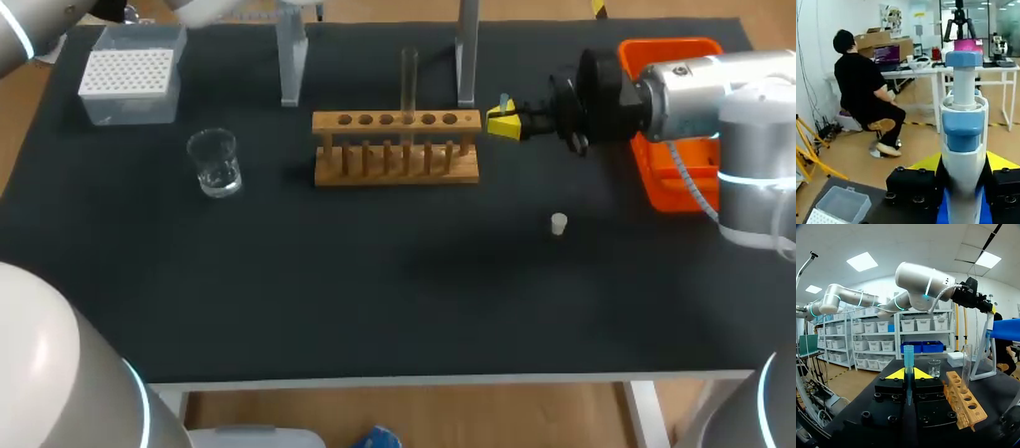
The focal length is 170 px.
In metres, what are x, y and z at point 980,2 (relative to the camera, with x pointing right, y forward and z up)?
(2.079, 4.112, 3.458)

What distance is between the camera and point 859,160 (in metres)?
1.743

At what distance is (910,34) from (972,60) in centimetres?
568.7

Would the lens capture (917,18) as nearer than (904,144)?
No

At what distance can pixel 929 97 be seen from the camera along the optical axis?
2828mm

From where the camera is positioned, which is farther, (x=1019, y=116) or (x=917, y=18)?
(x=917, y=18)

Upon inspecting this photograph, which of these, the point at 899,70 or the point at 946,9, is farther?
the point at 946,9

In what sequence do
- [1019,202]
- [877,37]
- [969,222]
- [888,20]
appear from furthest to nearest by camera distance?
[888,20]
[877,37]
[969,222]
[1019,202]

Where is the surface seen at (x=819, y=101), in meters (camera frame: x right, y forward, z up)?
(-1.355, 2.274, 0.101)

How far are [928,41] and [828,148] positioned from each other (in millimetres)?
4586

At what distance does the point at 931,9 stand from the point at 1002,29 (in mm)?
2460

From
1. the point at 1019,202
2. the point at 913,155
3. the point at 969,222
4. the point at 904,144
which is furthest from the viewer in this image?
the point at 904,144

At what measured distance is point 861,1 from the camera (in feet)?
9.300

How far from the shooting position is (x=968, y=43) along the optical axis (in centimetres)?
170.7

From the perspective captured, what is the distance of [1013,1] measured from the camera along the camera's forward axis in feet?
12.055

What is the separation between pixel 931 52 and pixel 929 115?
11.009 feet

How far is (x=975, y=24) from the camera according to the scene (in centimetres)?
452.0

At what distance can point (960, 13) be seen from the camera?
2352mm

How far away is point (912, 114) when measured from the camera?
94.75 inches

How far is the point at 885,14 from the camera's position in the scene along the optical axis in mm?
3697

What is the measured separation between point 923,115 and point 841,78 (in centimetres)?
129.8

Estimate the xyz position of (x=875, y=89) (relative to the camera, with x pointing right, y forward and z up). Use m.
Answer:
(-0.279, 1.399, 0.183)

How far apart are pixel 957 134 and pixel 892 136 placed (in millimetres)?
1595
